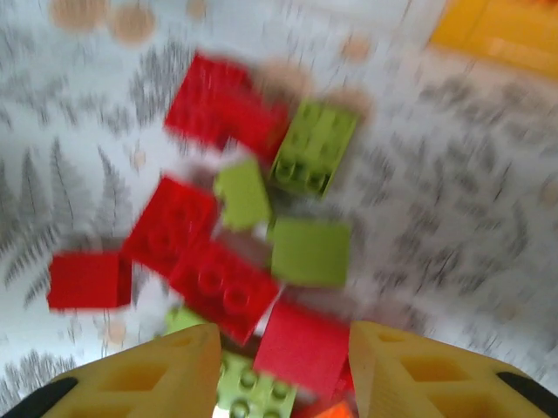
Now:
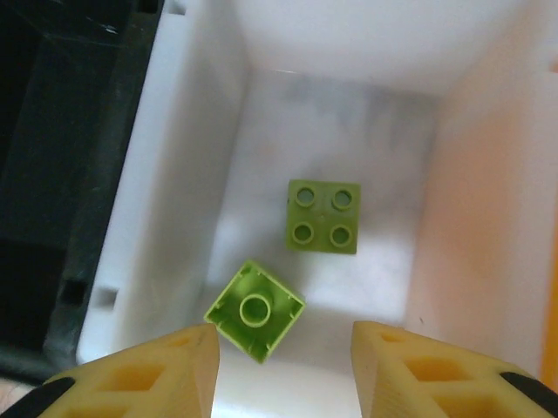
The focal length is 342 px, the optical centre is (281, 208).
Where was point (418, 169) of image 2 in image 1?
out of view
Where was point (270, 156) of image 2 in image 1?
out of view
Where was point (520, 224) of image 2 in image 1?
out of view
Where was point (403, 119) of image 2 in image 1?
out of view
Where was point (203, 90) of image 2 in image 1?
out of view
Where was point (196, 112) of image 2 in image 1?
out of view
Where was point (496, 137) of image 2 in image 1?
out of view
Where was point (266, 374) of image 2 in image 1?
[309, 12]
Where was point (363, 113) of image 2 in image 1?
out of view
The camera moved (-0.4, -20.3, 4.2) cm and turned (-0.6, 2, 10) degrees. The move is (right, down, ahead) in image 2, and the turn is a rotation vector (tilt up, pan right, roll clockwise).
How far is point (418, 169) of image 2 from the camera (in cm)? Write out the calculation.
In image 1: out of view, so can't triangulate
Depth ≈ 16.8 cm
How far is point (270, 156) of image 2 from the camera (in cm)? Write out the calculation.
In image 1: out of view, so can't triangulate
Depth ≈ 17.4 cm
